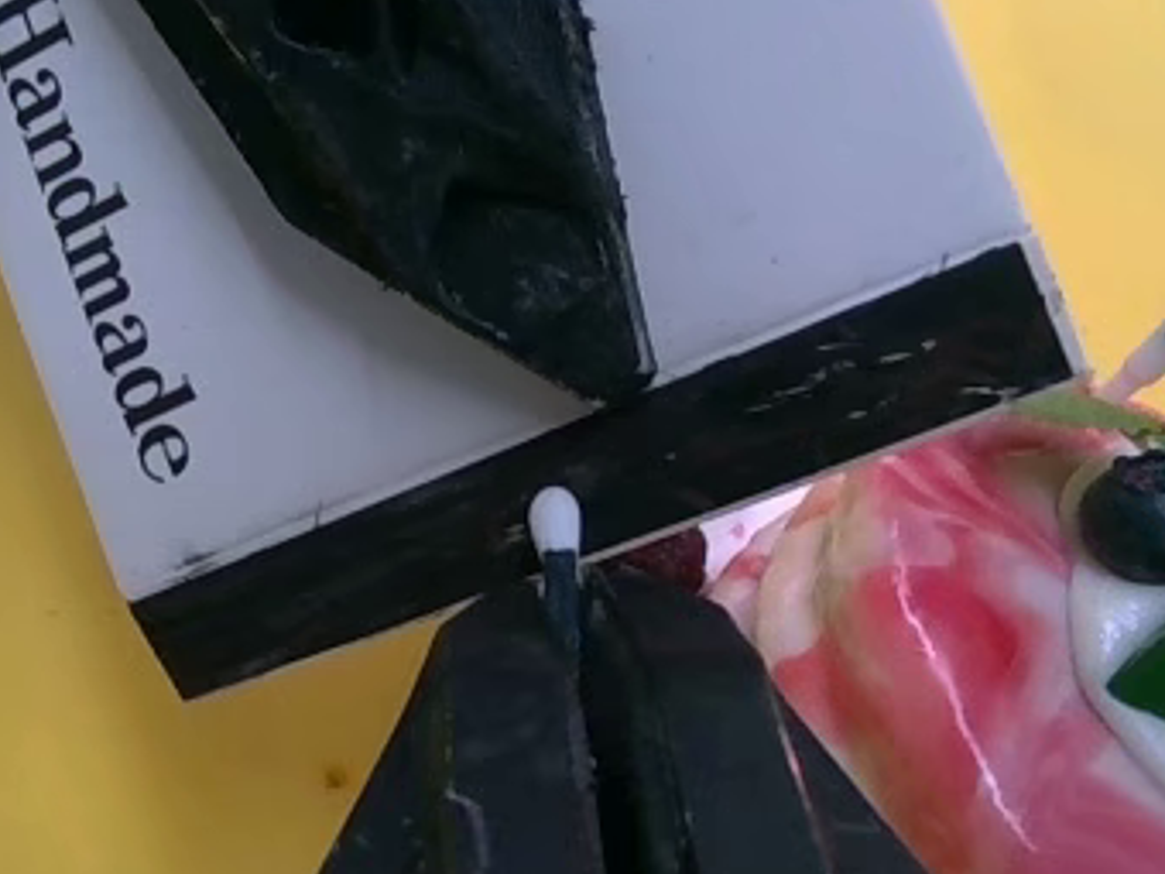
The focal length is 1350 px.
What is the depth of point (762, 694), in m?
0.077
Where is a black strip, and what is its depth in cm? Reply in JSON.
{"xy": [663, 464], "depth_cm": 11.5}
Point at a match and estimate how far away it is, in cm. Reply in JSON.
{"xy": [556, 522], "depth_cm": 11.2}
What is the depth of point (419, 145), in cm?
10.6
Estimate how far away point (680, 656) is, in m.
0.080
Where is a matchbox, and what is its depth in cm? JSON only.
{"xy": [217, 365], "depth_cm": 12.2}
